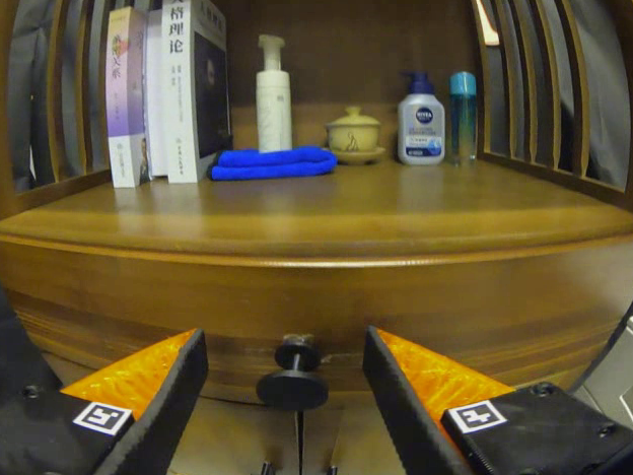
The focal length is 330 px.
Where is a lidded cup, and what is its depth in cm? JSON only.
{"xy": [354, 133], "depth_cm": 38.8}
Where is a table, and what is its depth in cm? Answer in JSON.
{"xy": [345, 216], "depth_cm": 20.6}
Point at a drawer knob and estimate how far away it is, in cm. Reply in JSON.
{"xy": [293, 379], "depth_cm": 13.1}
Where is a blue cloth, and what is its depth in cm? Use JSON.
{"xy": [273, 163], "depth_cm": 34.6}
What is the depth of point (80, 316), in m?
0.186
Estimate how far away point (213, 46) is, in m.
0.379
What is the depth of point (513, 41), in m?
0.315
